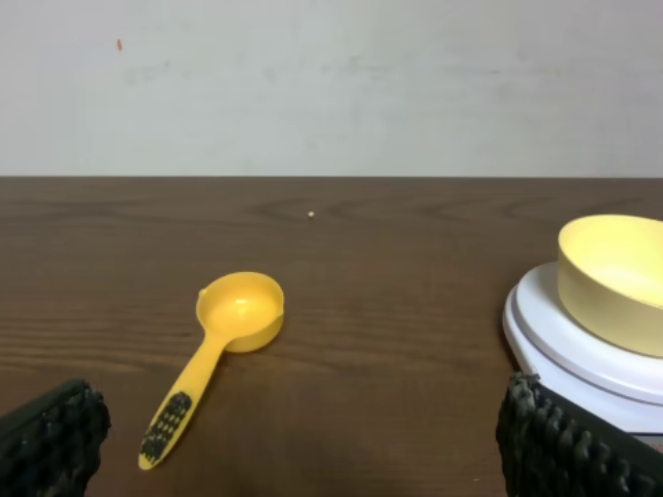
Need depth of point (395, 199) from the camera. In centimetres, please.
54.2
How far away does point (271, 73) sit from the point where this was shot? In centimetres, please.
54.0
Camera-to-point (644, 137) range? In centimetres, please.
62.5
Range to point (138, 25)? In centimetres, please.
50.1
Who's closer to the camera, point (489, 262) or point (578, 449)?
point (578, 449)
